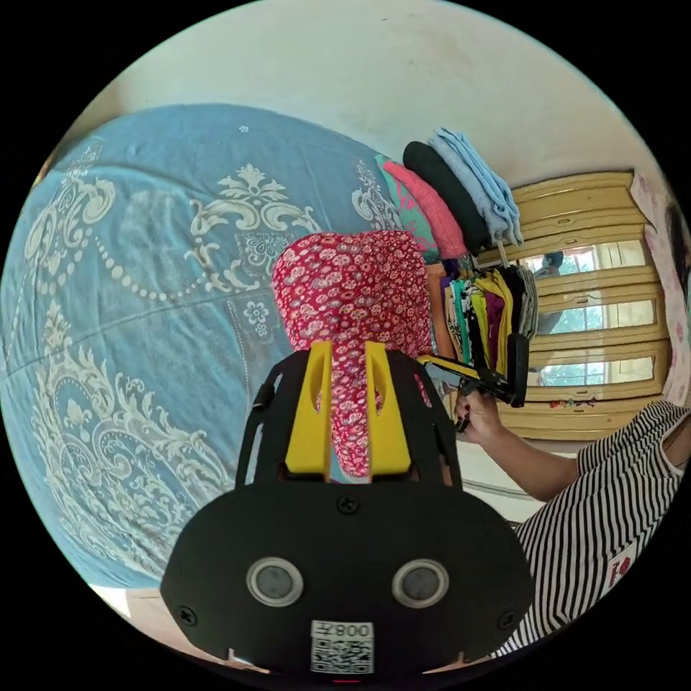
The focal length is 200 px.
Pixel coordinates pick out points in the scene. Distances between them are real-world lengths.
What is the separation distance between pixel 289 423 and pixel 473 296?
25.71 inches

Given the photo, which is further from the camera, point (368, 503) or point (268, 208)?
point (268, 208)

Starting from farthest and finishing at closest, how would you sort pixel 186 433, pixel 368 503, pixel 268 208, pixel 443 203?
pixel 443 203, pixel 268 208, pixel 186 433, pixel 368 503

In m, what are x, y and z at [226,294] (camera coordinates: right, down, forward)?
(-0.194, -0.093, 0.277)

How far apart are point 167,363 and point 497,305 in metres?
0.787

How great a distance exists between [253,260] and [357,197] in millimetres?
385

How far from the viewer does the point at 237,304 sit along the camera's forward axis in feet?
0.951

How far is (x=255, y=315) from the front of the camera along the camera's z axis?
1.017ft

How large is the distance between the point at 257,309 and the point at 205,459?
0.256m

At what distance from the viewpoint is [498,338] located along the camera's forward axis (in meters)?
0.534

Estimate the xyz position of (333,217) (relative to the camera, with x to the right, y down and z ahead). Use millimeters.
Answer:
(-37, -328, 423)

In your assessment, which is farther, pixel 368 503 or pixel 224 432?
pixel 224 432

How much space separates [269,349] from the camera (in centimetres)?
32.4

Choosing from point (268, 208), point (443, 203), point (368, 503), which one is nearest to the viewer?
point (368, 503)

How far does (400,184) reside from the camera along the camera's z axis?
0.536 metres

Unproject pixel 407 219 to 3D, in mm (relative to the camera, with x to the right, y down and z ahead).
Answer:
(199, -458, 587)

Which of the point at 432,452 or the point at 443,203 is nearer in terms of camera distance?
the point at 432,452

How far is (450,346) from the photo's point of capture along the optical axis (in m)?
0.662

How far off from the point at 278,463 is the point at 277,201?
1.491 ft

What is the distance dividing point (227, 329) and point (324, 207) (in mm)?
358

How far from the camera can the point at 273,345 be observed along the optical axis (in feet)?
1.081

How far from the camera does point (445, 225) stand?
0.523 m

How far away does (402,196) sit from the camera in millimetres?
554
